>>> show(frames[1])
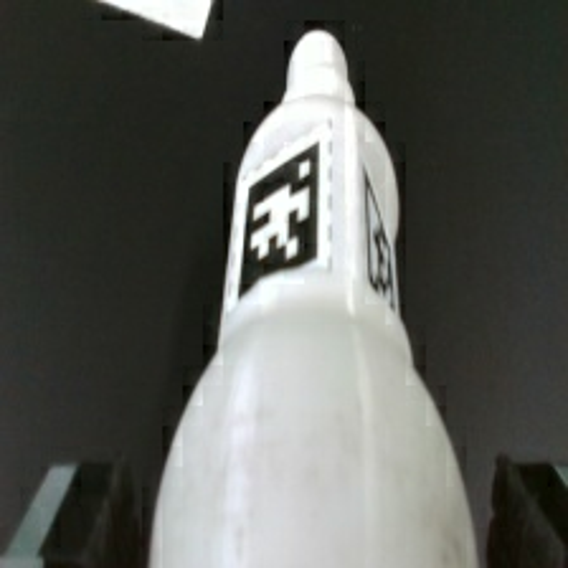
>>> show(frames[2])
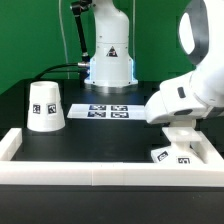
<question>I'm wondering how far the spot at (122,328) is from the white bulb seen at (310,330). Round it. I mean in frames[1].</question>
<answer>about 8 cm</answer>
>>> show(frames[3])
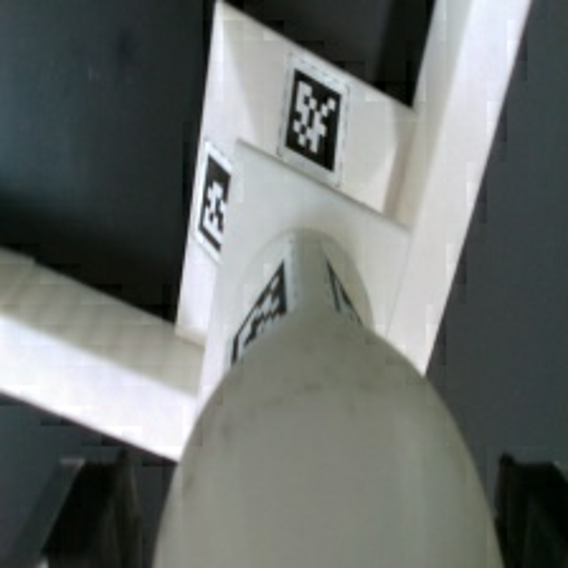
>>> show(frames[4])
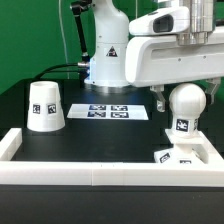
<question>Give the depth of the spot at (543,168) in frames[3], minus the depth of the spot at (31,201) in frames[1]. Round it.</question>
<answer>5 cm</answer>
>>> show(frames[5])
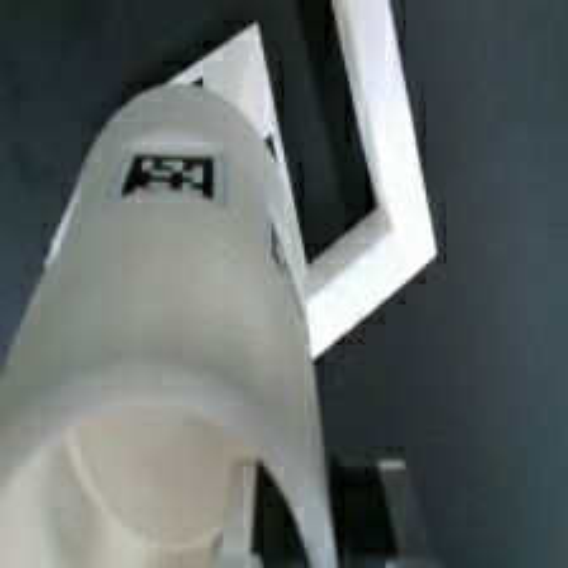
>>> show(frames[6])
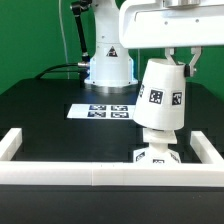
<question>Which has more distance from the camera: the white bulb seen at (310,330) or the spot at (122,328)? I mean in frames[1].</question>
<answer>the spot at (122,328)</answer>
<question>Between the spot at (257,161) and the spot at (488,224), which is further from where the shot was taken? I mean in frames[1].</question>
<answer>the spot at (488,224)</answer>
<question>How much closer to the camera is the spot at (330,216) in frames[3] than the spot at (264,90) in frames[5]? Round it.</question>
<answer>10 cm</answer>
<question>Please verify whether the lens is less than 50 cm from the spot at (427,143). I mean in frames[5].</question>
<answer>yes</answer>
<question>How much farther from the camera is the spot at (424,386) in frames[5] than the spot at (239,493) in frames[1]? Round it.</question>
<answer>21 cm</answer>
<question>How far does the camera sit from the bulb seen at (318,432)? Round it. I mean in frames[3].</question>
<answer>about 5 cm</answer>
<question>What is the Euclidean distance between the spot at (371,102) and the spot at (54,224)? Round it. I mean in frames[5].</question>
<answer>about 18 cm</answer>
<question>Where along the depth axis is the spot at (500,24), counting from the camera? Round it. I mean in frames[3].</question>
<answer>about 14 cm</answer>
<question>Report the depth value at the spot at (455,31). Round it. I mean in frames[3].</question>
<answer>about 15 cm</answer>
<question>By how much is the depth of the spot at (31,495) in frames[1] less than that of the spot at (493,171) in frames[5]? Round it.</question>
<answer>14 cm</answer>
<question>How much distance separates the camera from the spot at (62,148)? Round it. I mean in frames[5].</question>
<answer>about 22 cm</answer>
